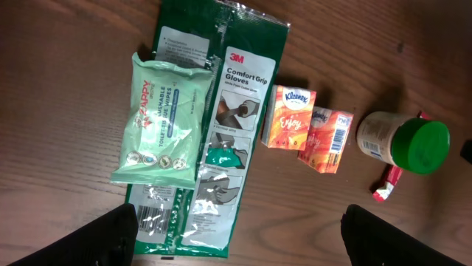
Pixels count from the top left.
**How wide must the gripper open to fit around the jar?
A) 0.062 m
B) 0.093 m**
A) 0.062 m

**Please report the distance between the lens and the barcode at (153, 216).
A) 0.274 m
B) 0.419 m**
A) 0.274 m

